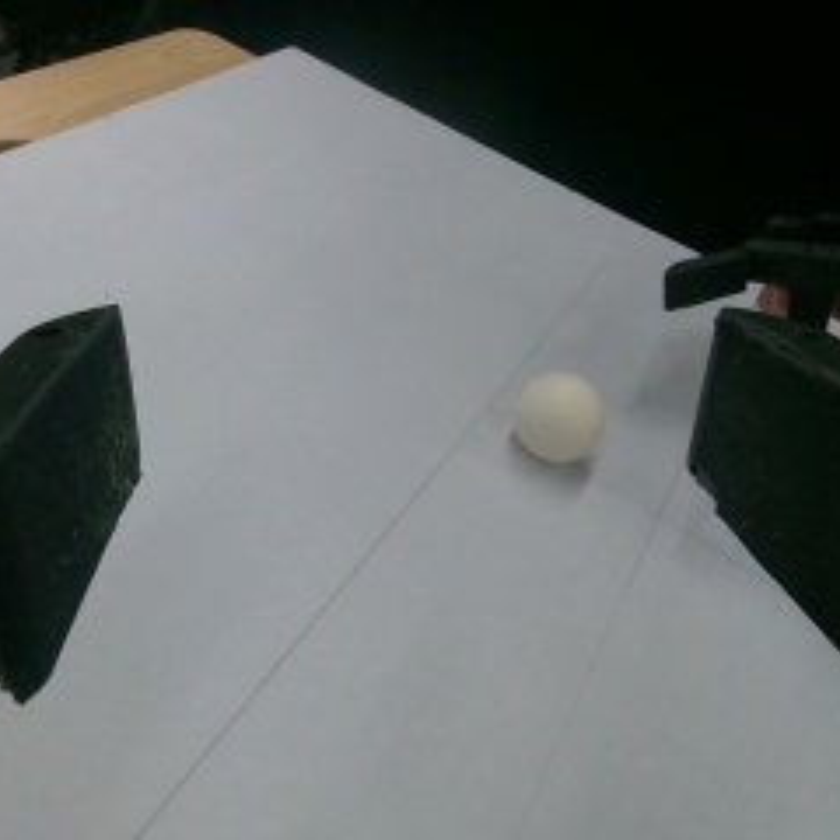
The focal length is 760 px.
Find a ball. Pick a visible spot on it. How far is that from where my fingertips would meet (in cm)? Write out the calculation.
Where the fingertips would meet: pixel (400, 387), depth ~ 10.8 cm
Ball: pixel (558, 418), depth ~ 32.6 cm
Ahead = object depth - fingertip depth = 32.6 - 10.8 = 21.8 cm
Right of the fingertips ~ 7.7 cm
Down from the fingertips ~ 0.4 cm
Total distance = sqrt(ahead**2 + right**2 + down**2) = sqrt(21.8**2 + 7.7**2 + 0.4**2) = 23.1 cm
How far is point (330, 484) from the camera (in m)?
0.31
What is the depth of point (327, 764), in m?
0.24
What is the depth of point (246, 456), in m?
0.31
